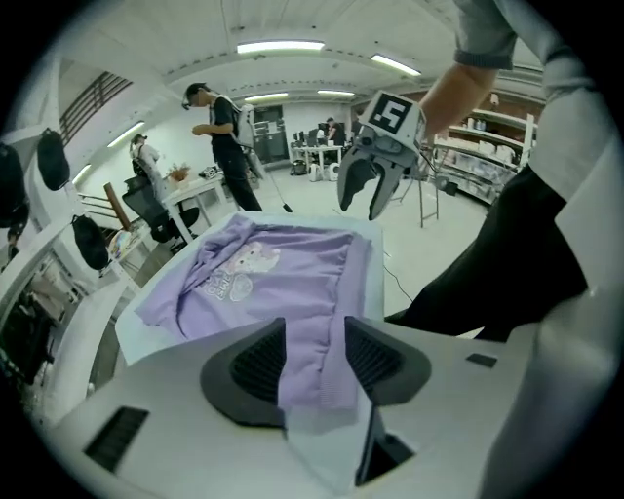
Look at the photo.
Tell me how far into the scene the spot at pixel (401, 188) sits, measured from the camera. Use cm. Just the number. 242.4
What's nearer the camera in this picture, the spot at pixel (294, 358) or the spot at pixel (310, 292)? spot at pixel (294, 358)
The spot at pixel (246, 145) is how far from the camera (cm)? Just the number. 116.7
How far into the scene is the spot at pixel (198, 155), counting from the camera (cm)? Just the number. 268.9
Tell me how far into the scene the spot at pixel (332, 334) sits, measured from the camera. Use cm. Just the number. 17.9
